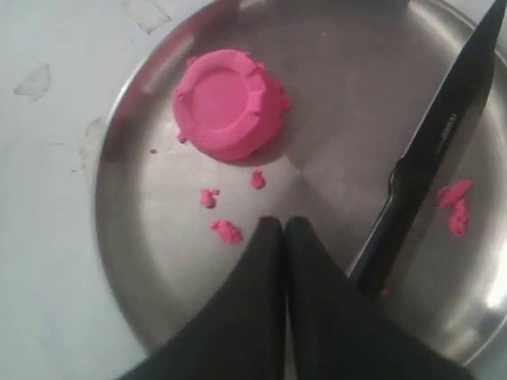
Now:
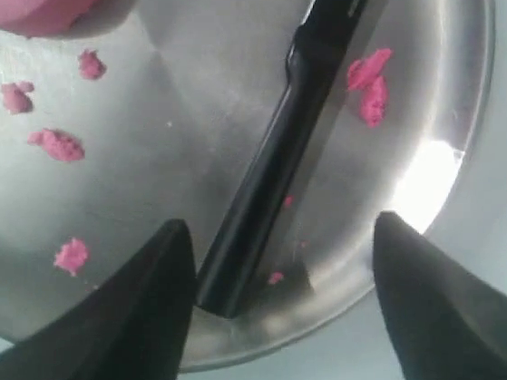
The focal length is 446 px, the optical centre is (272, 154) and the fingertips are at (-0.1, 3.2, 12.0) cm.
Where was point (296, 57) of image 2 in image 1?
[396, 178]
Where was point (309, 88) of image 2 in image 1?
[406, 199]
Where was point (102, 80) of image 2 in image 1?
[262, 190]
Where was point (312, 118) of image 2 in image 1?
[407, 222]
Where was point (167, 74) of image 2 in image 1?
[306, 188]
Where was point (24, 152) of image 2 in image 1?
[205, 234]
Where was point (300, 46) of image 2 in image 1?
[399, 171]
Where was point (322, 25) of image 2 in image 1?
[416, 158]
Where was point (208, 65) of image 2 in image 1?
[331, 184]
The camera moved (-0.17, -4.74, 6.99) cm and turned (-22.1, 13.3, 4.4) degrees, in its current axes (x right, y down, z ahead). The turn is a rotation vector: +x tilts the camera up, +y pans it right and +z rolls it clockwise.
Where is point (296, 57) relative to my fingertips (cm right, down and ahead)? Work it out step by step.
Same point in image 1: (396, 178)
Lens distortion: small
Without the rotation = (396, 178) rotated by (22.1, -13.3, -4.4) degrees = (287, -4)
Disparity in y = -4 - 57 = -61 px
Pixels from centre = -4 - 154 = -158 px
Depth = (focal length * move down - pixels from centre * move ahead) / disparity = (446 * (-4.74) - (-158) * 6.99) / (-61) = (-2114.04 - (-1104.42)) / (-61) = -1009.62 / (-61) = 16.6 cm
Right of the camera = (x - centre x) * depth / focal length = (296 - 272) * 16.6 / 446 = 0.9 cm
Down from the camera = (y - centre y) * depth / focal length = (57 - 154) * 16.6 / 446 = -3.6 cm
Offset = (right, down, depth) - fingertips = (0.9, -3.6, 16.6) - (-0.1, 3.2, 12.0) = (1.0, -6.8, 4.6) cm
If I closed now, would that point be between the fingertips? no
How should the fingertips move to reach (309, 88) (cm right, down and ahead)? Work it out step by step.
Same point in image 1: (406, 199)
Lens distortion: small
Without the rotation = (406, 199) rotated by (22.1, -13.3, -4.4) degrees = (297, 18)
Disparity in y = 18 - 88 = -70 px
Pixels from centre = 18 - 154 = -136 px
Depth = (focal length * move down - pixels from centre * move ahead) / disparity = (446 * (-4.74) - (-136) * 6.99) / (-70) = (-2114.04 - (-950.64)) / (-70) = -1163.4 / (-70) = 16.6 cm
Right of the camera = (x - centre x) * depth / focal length = (309 - 272) * 16.6 / 446 = 1.4 cm
Down from the camera = (y - centre y) * depth / focal length = (88 - 154) * 16.6 / 446 = -2.5 cm
Offset = (right, down, depth) - fingertips = (1.4, -2.5, 16.6) - (-0.1, 3.2, 12.0) = (1.5, -5.7, 4.6) cm
If I closed now, would that point be between the fingertips? no
